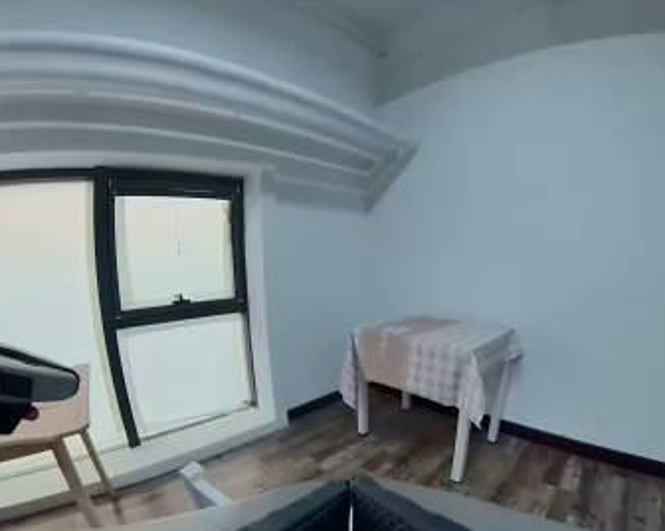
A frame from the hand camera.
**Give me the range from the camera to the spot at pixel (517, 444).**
It's about 57.1 in away.

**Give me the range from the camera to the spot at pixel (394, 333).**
It's about 61.1 in away.

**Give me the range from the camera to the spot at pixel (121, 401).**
It's about 58.5 in away.

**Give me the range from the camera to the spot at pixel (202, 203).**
It's about 78.2 in away.

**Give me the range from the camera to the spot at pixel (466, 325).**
It's about 66.8 in away.

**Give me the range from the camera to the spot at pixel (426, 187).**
It's about 83.2 in away.

